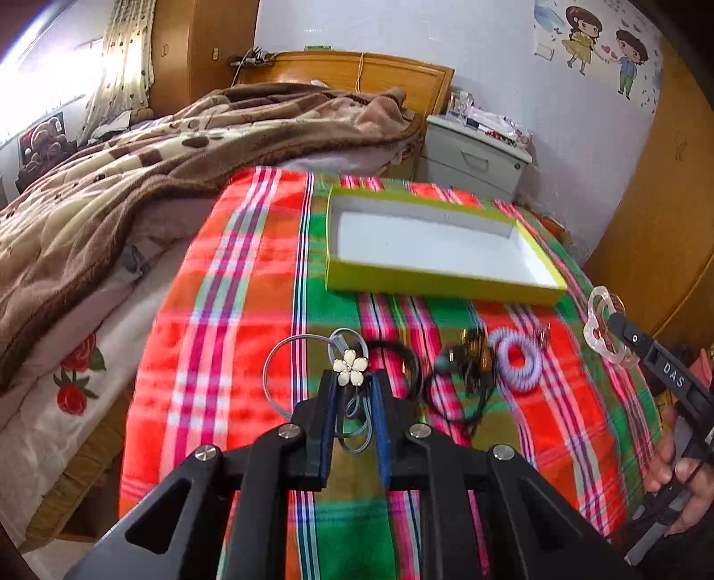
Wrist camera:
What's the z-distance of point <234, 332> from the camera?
190 mm

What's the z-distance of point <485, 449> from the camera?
157 mm

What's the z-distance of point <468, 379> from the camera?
184 mm

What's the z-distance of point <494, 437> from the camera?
162 mm

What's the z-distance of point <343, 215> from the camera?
321 mm

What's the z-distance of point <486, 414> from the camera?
174 mm

